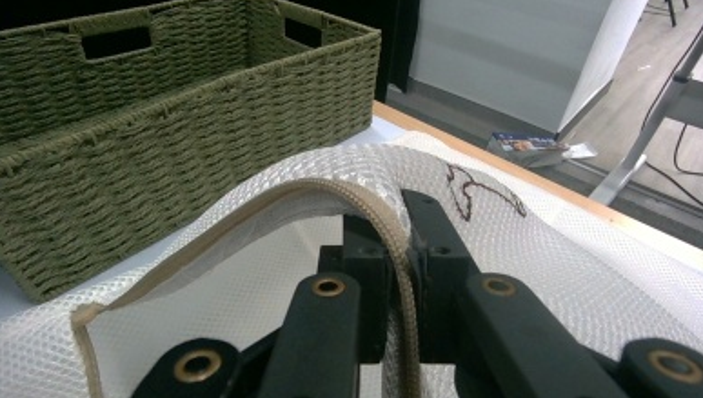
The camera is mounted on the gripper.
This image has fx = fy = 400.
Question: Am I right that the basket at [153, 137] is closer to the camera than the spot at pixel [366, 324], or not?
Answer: No.

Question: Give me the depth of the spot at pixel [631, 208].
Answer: ~54.1 in.

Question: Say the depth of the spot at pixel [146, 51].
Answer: ~19.8 in.

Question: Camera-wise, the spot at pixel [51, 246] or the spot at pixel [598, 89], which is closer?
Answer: The spot at pixel [51, 246].

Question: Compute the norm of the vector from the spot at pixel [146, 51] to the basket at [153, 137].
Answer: ~10.8 in.

